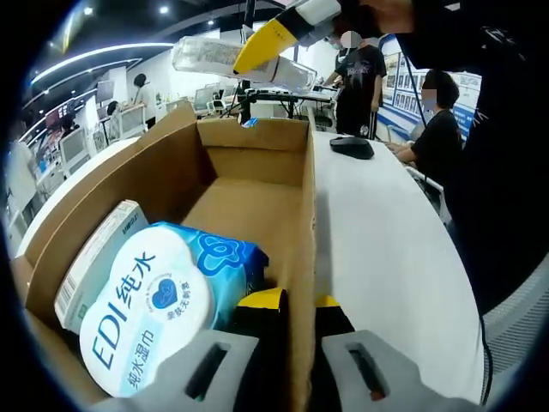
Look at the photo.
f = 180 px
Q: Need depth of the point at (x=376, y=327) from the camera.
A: It's roughly 10.5 centimeters from the lens.
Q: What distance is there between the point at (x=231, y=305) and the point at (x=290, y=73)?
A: Somewhere around 17.5 centimeters.
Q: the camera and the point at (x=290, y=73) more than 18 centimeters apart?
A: No
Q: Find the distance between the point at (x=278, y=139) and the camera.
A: Approximately 20.5 centimeters.
